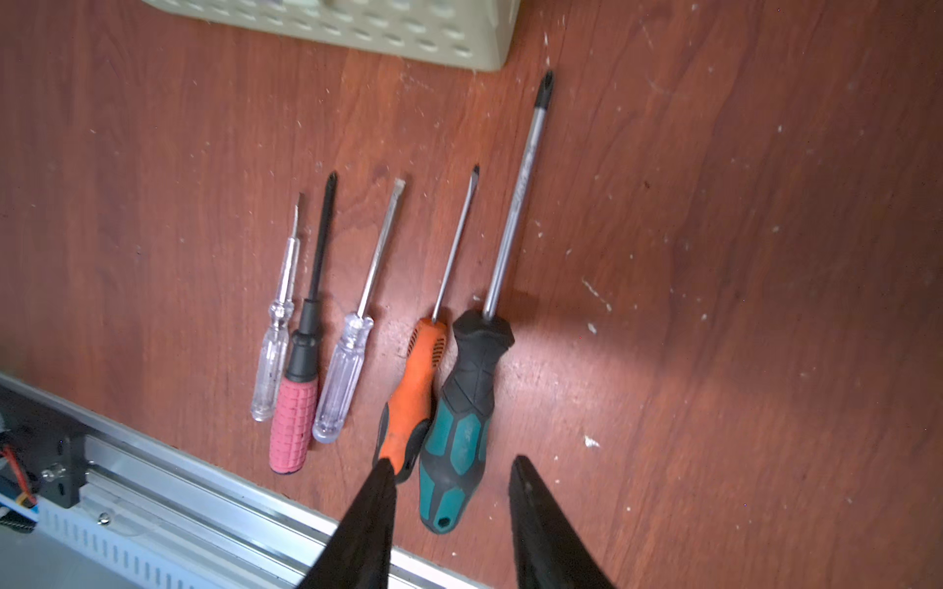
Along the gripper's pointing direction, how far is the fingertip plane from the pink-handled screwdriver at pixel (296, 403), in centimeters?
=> 7.6 centimeters
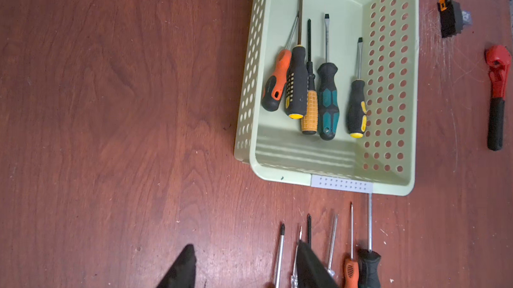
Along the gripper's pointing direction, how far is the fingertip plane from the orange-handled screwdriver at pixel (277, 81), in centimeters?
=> 20.2 centimeters
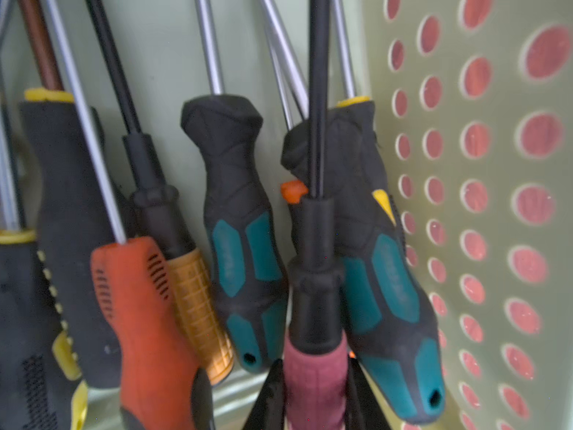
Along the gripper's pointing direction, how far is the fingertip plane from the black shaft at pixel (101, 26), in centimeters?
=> 3.5 centimeters
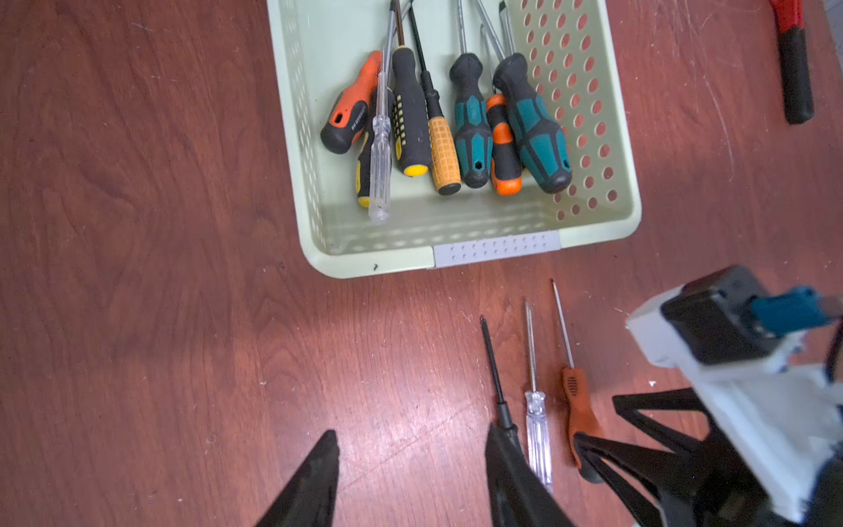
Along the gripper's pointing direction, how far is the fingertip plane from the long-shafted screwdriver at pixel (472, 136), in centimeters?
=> 18.7 centimeters
